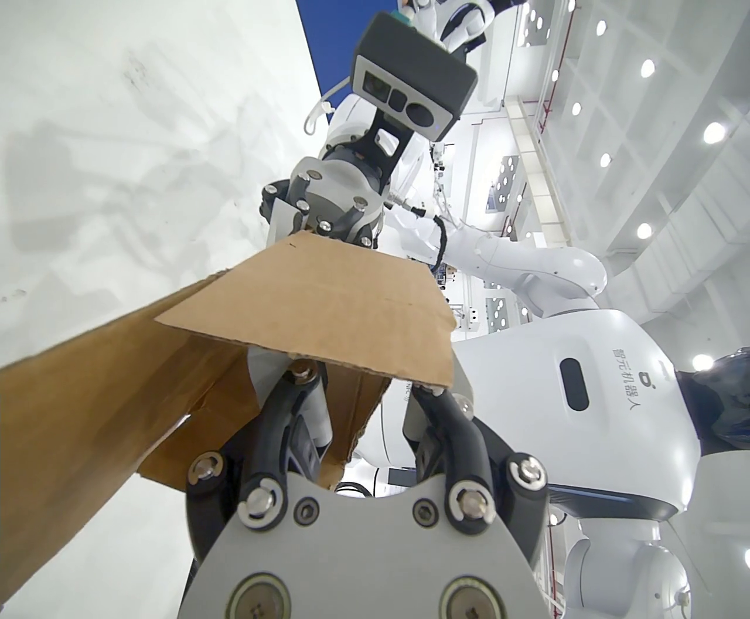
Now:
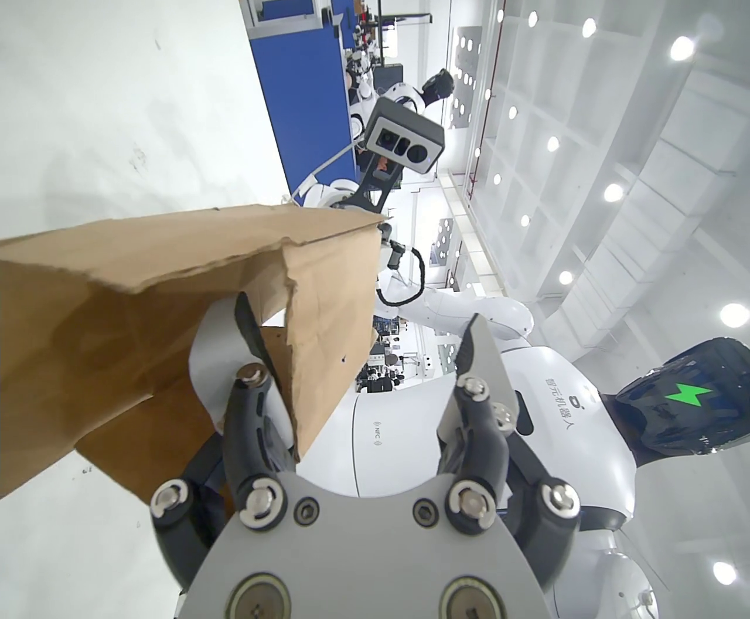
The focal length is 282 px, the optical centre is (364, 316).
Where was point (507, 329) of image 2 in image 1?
[572, 285]
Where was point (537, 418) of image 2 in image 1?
[594, 393]
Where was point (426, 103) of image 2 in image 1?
[496, 11]
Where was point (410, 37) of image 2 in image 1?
out of view
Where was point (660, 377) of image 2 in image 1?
[747, 360]
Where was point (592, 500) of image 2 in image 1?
[642, 489]
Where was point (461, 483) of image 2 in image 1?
on the gripper
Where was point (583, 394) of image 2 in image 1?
[656, 370]
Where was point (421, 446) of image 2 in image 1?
hidden
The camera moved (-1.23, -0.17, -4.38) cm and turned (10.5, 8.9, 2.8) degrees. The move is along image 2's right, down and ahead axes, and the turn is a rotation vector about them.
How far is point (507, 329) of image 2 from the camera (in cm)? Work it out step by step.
Same point in image 1: (572, 285)
Lens distortion: small
With the camera's turn undone = (572, 285) rotated by (-10.5, -8.9, -2.8) degrees = (510, 329)
Shift in x = 510 - 507 = 3 px, too small to triangulate
Depth ≈ 57.0 cm
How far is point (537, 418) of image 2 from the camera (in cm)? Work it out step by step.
Same point in image 1: (594, 393)
Lens distortion: too large to triangulate
Depth ≈ 39.4 cm
